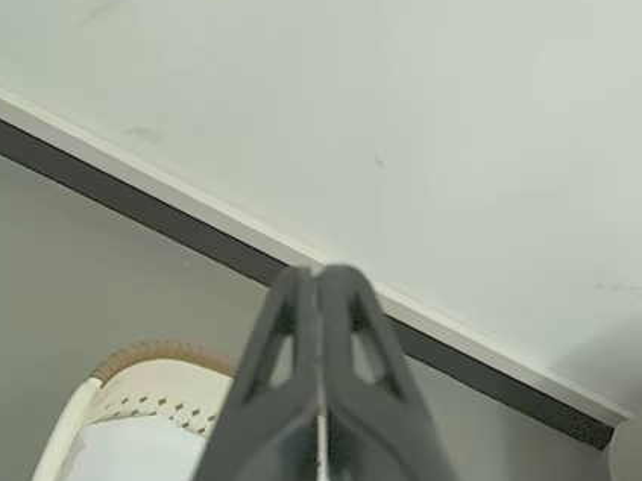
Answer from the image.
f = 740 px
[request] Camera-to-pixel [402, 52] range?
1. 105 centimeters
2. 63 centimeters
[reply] 2.
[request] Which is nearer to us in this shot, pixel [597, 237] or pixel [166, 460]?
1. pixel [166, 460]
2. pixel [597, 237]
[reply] 1.
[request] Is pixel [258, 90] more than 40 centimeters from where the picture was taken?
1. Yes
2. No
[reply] 1.
